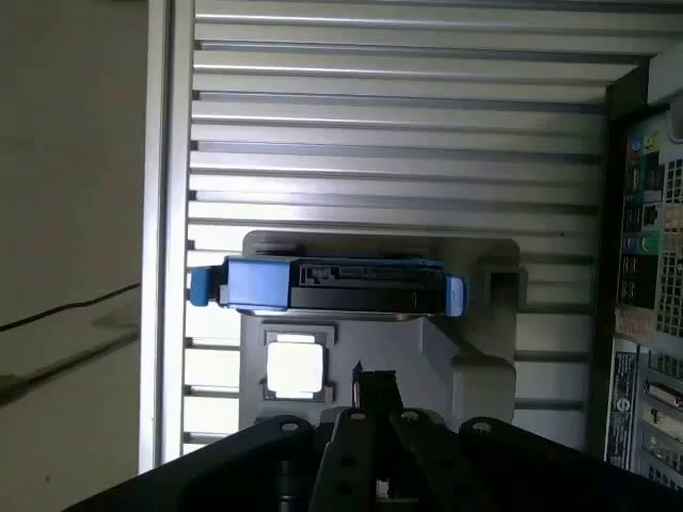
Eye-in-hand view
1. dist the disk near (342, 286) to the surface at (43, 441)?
A straight line from the disk near (342, 286) to the surface at (43, 441) would be 54.9 inches long.
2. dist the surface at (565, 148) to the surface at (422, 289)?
A straight line from the surface at (565, 148) to the surface at (422, 289) would be 9.0 inches long.
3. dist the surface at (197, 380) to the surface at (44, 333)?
A straight line from the surface at (197, 380) to the surface at (44, 333) would be 43.0 inches long.
